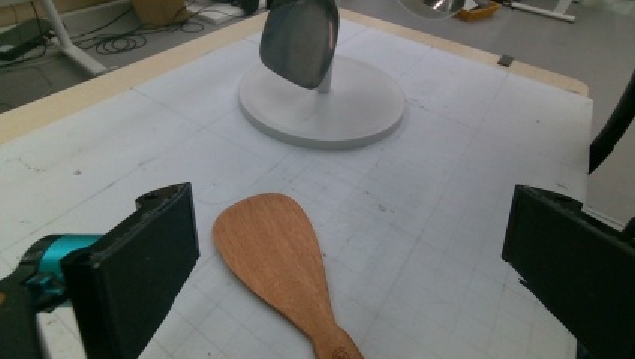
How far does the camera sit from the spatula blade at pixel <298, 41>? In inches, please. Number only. 12.2
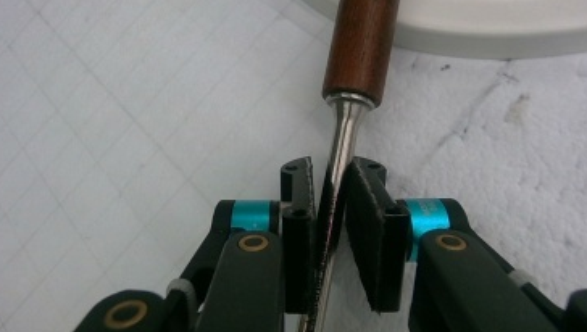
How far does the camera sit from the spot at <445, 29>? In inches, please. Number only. 4.2
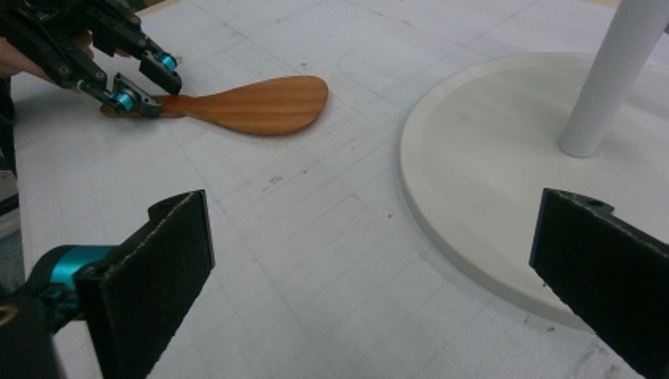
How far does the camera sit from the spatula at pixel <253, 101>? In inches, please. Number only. 11.4
